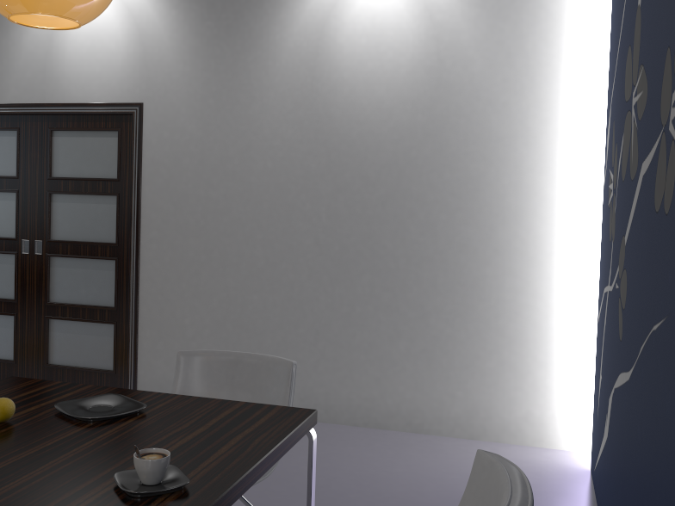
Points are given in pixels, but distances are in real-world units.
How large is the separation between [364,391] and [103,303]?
196 centimetres

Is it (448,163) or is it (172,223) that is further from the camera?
(172,223)

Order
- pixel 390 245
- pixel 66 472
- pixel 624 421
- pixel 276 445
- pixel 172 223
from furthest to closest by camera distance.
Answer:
1. pixel 172 223
2. pixel 390 245
3. pixel 624 421
4. pixel 276 445
5. pixel 66 472

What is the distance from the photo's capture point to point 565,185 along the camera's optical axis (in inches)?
177

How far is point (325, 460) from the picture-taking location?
13.9ft

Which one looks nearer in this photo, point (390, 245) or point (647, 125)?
point (647, 125)

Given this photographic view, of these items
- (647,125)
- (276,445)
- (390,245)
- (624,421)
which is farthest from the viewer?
(390,245)

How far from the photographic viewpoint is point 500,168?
458 cm

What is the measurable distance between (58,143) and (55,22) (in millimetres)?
3631

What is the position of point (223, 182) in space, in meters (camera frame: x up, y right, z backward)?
(0.47, -0.76, -5.04)

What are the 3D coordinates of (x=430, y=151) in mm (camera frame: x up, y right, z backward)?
(621, 568, -4679)

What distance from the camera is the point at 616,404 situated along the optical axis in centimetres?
304

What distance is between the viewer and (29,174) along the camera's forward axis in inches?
214

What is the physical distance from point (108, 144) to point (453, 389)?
9.39ft

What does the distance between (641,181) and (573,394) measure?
90.7 inches

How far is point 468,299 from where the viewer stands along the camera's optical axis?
15.3ft

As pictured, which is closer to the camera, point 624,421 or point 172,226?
point 624,421

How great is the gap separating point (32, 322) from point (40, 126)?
1416mm

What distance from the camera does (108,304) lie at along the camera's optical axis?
536 centimetres

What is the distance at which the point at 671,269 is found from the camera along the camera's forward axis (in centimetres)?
190

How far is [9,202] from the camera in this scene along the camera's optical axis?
5526 millimetres

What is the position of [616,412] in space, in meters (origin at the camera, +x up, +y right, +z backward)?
(-0.63, 1.09, -3.03)

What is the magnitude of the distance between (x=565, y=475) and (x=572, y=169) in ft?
5.63
